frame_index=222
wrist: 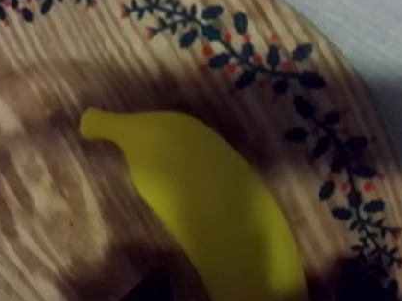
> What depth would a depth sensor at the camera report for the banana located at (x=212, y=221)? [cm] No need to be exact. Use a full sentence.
The distance between the lens and the banana located at (x=212, y=221) is 13 cm.
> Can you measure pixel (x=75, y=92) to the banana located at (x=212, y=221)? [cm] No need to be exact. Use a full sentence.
distance from pixel (x=75, y=92) to the banana located at (x=212, y=221) is roughly 8 cm
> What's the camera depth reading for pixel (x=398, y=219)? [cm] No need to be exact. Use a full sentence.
The distance between the camera and pixel (x=398, y=219) comes out to 13 cm.
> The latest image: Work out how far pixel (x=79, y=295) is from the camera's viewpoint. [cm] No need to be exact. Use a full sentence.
The range from the camera to pixel (x=79, y=295) is 18 cm.
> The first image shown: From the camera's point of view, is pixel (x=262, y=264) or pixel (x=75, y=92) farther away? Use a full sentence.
Comparing pixel (x=75, y=92) with pixel (x=262, y=264), the object at greater depth is pixel (x=75, y=92).
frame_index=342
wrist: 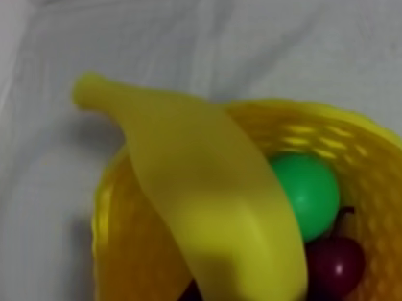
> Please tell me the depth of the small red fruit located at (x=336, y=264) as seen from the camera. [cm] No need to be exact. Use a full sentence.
Relative to the camera, the small red fruit located at (x=336, y=264) sits at a depth of 24 cm.
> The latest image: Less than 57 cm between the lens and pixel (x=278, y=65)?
yes
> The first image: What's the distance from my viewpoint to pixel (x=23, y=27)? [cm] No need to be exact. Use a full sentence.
The distance from the camera to pixel (x=23, y=27) is 15 cm.
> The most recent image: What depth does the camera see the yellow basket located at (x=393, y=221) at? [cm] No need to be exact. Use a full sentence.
From the lens, the yellow basket located at (x=393, y=221) is about 20 cm away.
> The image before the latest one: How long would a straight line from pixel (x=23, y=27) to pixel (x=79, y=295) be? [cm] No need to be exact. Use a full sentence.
The distance separating pixel (x=23, y=27) and pixel (x=79, y=295) is roughly 14 cm.
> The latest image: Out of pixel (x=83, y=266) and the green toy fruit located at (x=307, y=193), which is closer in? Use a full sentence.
In the comparison between pixel (x=83, y=266) and the green toy fruit located at (x=307, y=193), the closer to the camera is the green toy fruit located at (x=307, y=193).
